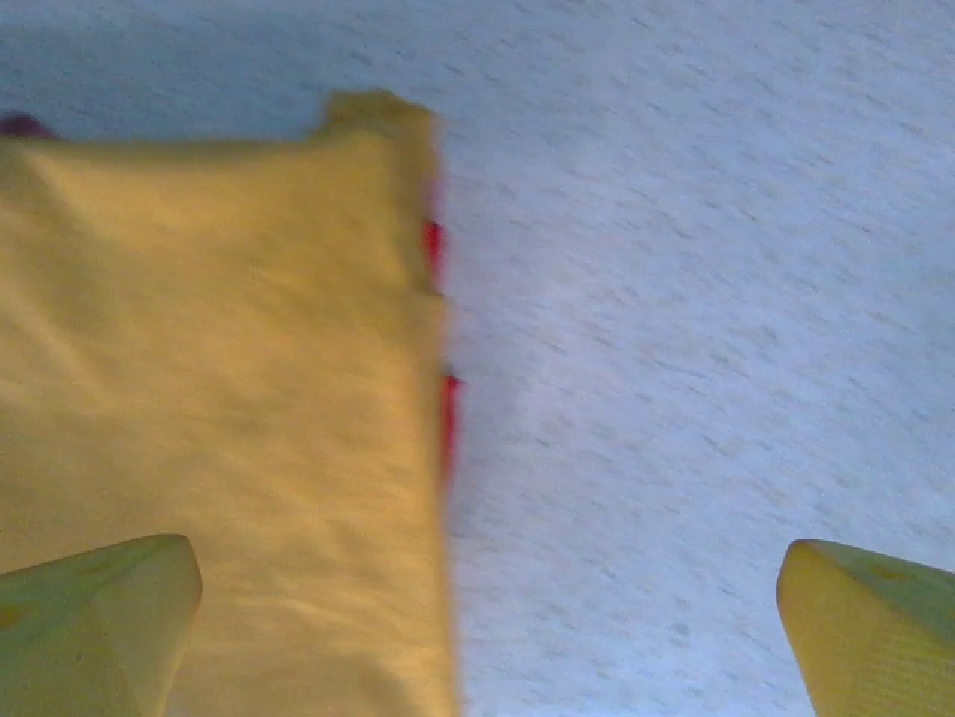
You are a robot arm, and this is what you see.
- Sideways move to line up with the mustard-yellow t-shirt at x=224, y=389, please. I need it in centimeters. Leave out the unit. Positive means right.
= -8
